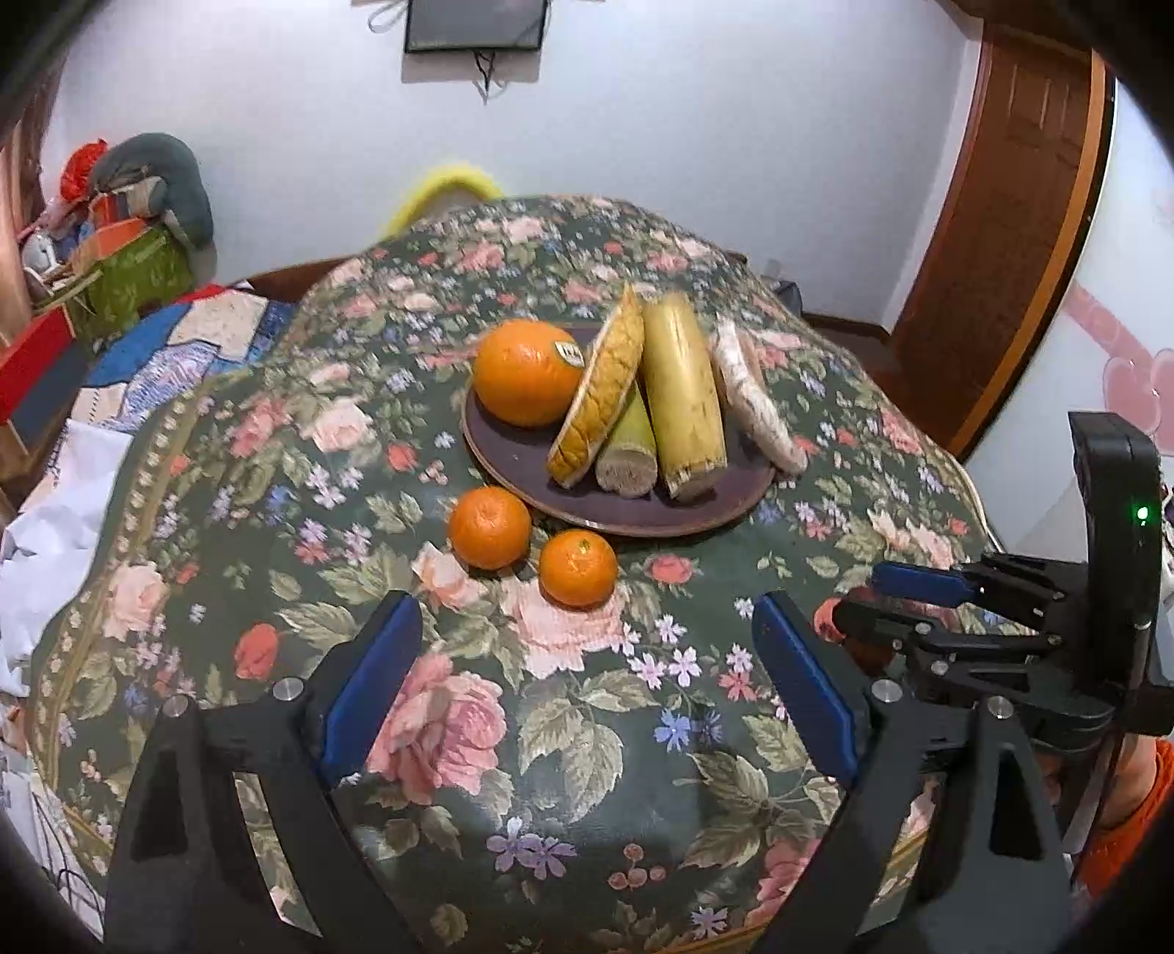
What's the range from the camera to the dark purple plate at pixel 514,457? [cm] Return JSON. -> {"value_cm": 24.5}
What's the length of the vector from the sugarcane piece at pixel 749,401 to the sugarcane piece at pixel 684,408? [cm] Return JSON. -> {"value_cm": 4.3}
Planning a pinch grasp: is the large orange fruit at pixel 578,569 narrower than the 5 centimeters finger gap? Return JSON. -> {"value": true}
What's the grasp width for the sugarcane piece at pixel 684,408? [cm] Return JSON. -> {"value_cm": 3.6}
